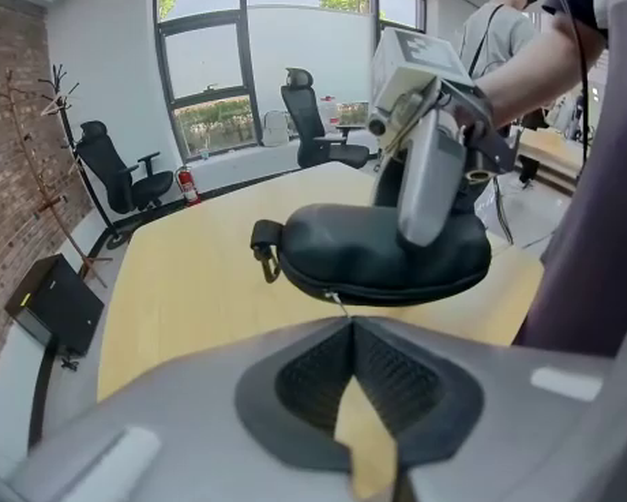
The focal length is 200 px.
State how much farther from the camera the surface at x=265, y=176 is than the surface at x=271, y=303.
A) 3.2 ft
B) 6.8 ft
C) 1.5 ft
B
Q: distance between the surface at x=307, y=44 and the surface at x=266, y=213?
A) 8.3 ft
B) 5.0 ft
A
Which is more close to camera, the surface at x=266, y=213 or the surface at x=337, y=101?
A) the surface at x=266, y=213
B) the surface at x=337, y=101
A
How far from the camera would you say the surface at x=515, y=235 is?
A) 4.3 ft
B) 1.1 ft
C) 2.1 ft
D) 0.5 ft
A
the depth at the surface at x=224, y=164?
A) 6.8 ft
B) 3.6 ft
A
